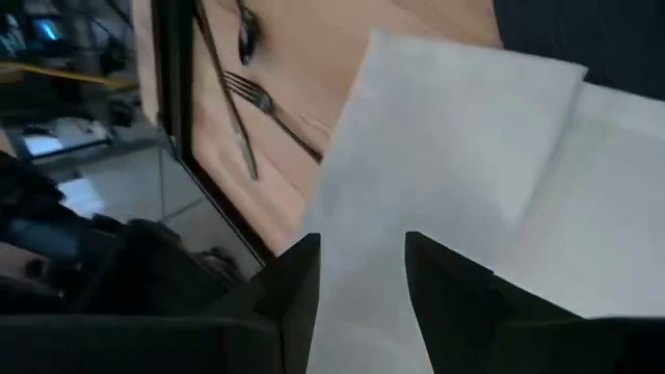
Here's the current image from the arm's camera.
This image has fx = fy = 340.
<question>Are you pointing at the napkin sheet seen at (447, 156) closely enough that the miss is under 3.2cm? Yes or no?</question>
<answer>No</answer>
<question>Robot self-check: advance 20cm in gripper direction; still short of the napkin sheet seen at (447, 156)? Yes or no?</question>
<answer>No</answer>
